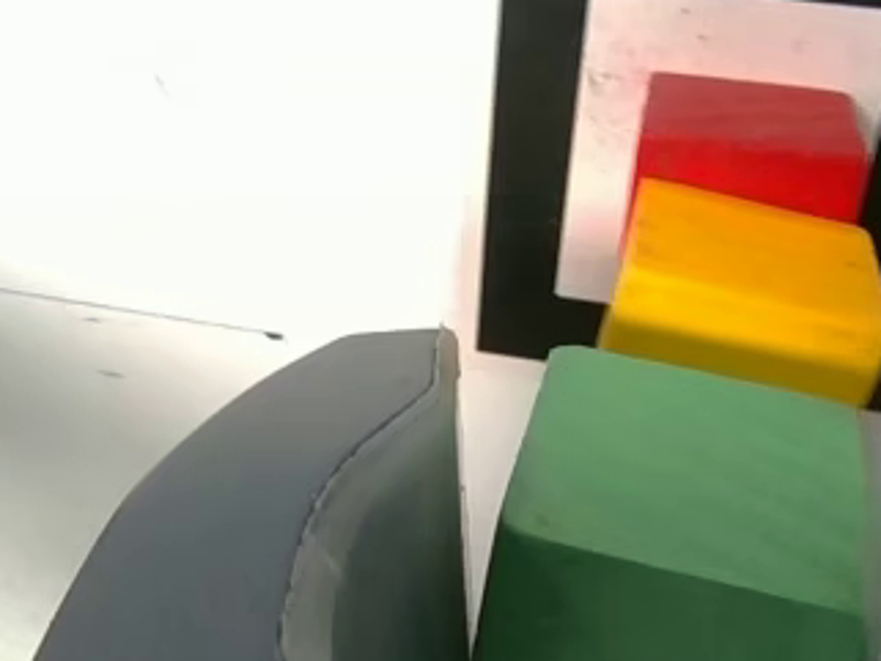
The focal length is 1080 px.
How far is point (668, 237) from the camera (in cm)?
17.1
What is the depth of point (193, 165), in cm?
25.4
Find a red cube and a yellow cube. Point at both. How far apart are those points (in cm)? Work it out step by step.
Red cube: at (780, 146), depth ≈ 18.5 cm
Yellow cube: at (739, 286), depth ≈ 16.1 cm
Gap in the image plane ≈ 3.1 cm
Depth gap = 18.5 - 16.1 = 2.4 cm
Straight-line distance = sqrt(gap in the image plane^2 + depth gap^2) = sqrt(3.1^2 + 2.4^2) = 3.9 cm
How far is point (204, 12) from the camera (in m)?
0.233
